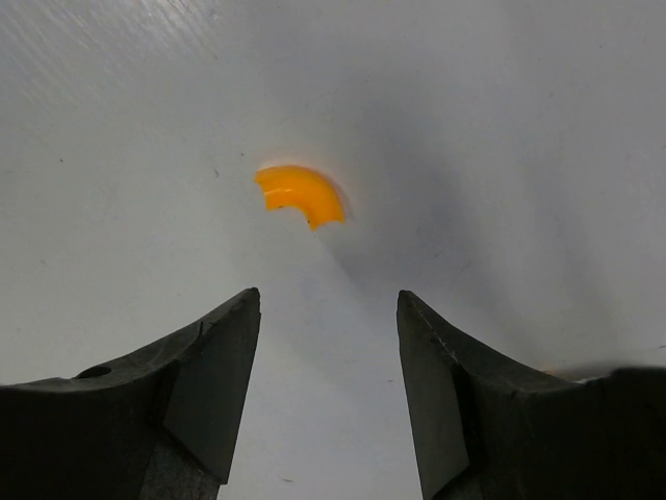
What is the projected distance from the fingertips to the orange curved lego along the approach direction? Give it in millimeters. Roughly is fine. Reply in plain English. Counting only the direction the gripper points, the orange curved lego is ahead of the jaw tips by 54 millimetres.
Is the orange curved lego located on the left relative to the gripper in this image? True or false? True.
